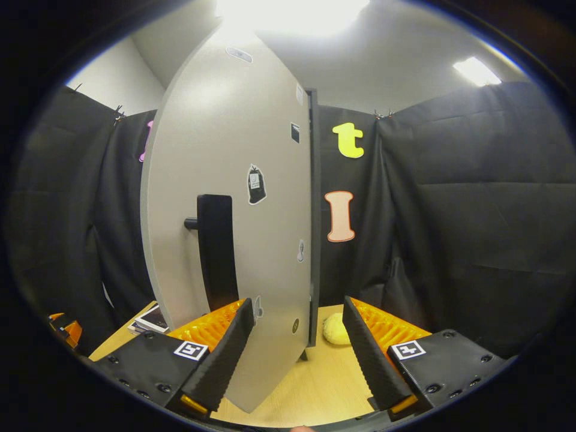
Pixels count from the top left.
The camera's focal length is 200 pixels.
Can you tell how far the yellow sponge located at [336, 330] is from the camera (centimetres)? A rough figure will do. Somewhere near 52 cm.
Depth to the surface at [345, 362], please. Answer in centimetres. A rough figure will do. Roughly 40 cm.
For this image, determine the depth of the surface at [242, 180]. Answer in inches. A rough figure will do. Close to 8 in.
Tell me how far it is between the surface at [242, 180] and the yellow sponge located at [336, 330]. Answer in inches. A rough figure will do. That's roughly 24 in.
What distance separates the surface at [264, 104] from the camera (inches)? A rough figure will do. I'd say 9 in.
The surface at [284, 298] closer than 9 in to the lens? no
